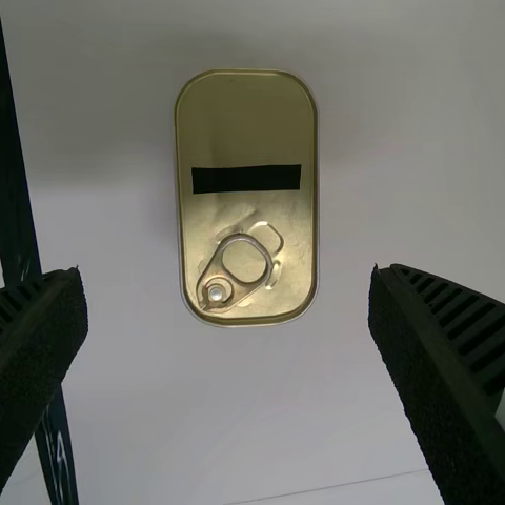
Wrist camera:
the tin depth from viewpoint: 0.162 meters
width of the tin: 0.056 meters
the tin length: 0.101 meters
